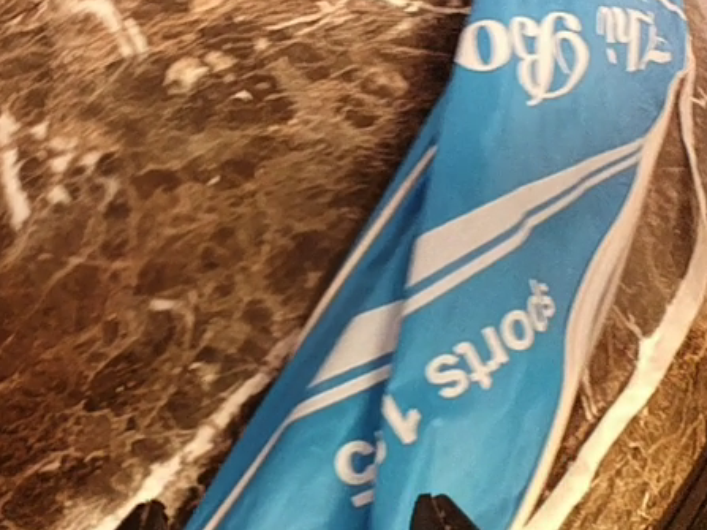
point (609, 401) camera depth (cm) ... 27.2
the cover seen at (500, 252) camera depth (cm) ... 19.9
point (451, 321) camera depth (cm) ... 17.9
